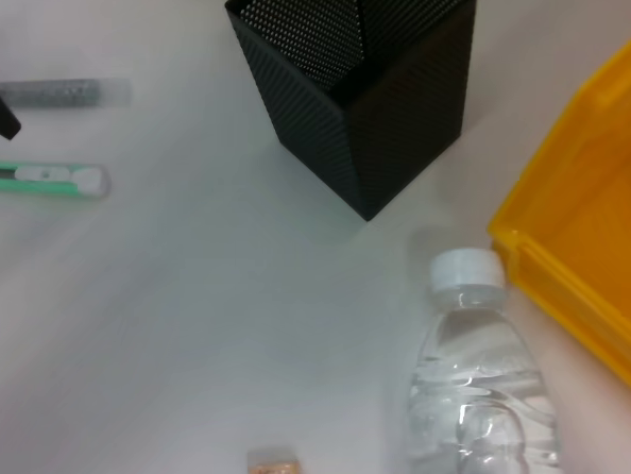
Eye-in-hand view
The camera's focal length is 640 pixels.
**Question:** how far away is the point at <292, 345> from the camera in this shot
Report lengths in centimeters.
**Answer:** Somewhere near 31.1 centimetres.

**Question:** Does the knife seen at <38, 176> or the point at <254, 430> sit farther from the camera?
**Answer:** I think the knife seen at <38, 176>.

